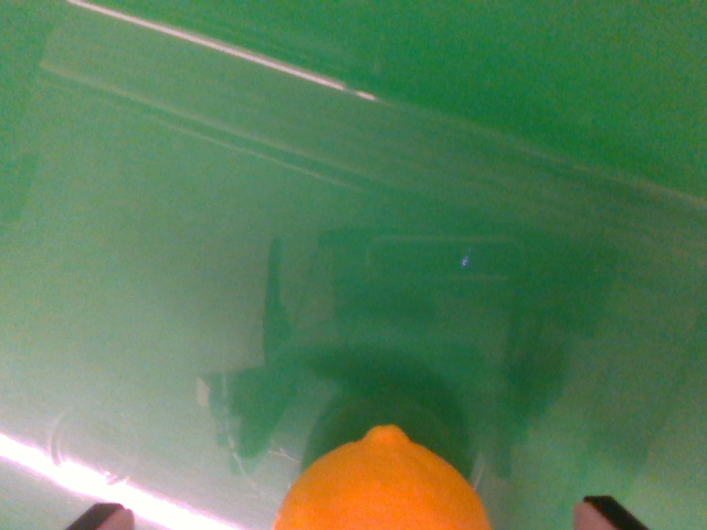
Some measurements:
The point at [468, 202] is 0 in above the work surface.
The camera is 7 in above the work surface.
